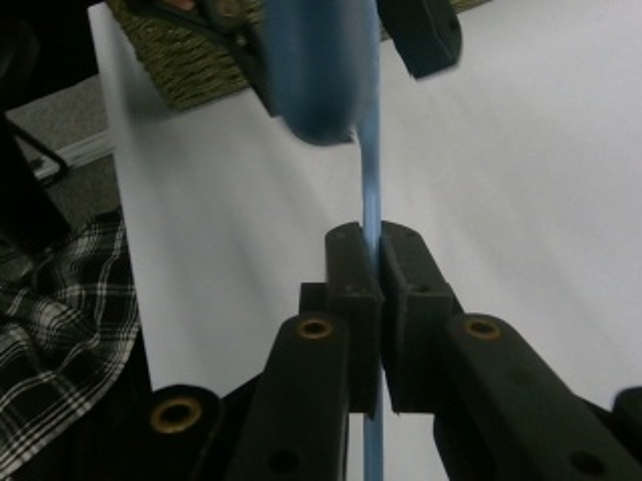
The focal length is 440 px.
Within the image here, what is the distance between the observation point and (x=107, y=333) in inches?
13.29

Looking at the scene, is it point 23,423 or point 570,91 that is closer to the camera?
point 23,423

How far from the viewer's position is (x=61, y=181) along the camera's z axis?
125.6cm

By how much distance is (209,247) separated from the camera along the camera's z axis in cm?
29.1

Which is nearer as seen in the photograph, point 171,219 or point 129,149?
point 171,219

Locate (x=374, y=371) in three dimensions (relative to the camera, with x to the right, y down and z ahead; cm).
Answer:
(1.0, 2.4, 8.0)

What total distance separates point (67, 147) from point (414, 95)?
128.5 centimetres

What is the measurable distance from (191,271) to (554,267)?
22.2 centimetres

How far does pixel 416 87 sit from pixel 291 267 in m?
0.169

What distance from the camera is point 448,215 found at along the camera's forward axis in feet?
0.904

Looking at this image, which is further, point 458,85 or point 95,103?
point 95,103

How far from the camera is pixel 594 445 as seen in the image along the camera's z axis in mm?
48

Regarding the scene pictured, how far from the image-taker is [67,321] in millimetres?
343

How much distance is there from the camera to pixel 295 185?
30.3 centimetres

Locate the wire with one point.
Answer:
[370,189]

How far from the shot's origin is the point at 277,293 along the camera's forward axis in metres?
0.268

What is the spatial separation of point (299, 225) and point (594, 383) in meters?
0.188

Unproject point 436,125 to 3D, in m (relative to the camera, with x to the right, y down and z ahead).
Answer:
(0.082, -0.082, 0.309)
